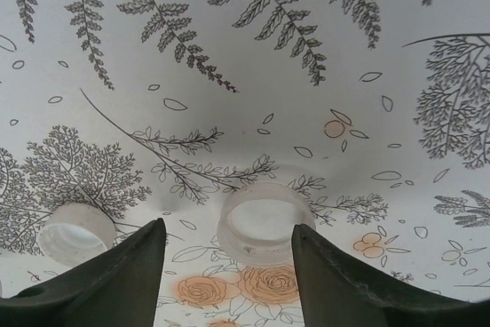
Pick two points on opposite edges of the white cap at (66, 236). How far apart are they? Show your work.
Actual size: about 3.2 cm
Edge pixels: (41, 249), (107, 217)
Size in pixels = sqrt((107 - 41)^2 + (249 - 217)^2) = 73 px
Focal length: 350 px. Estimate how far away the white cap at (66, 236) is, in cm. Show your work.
Distance = focal length * actual size / size in pixels = 350 * 3.2 / 73 = 15.3 cm
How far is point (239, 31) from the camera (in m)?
0.109
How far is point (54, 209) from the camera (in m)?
0.160
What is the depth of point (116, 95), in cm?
12.4
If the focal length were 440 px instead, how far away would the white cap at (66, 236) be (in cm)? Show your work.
Distance = focal length * actual size / size in pixels = 440 * 3.2 / 73 = 19.3 cm
